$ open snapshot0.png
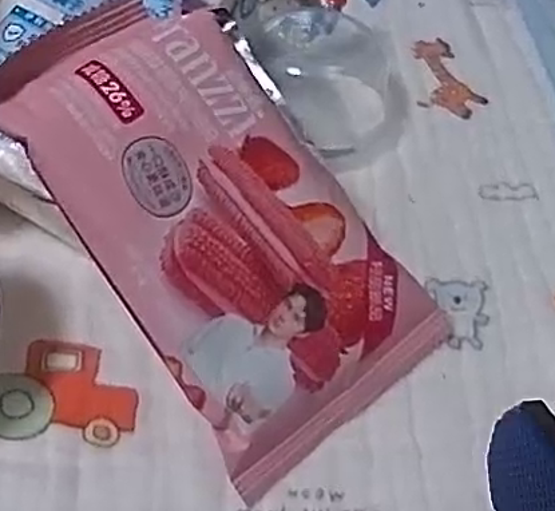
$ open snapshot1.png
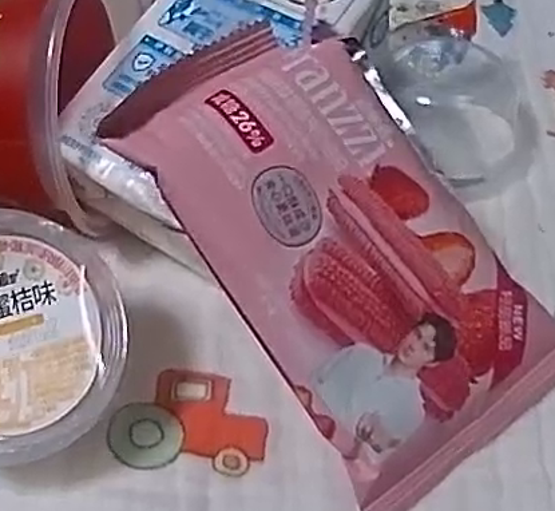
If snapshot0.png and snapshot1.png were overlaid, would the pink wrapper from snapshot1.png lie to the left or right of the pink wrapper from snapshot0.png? Right
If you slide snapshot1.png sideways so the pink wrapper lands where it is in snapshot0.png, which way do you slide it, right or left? Left
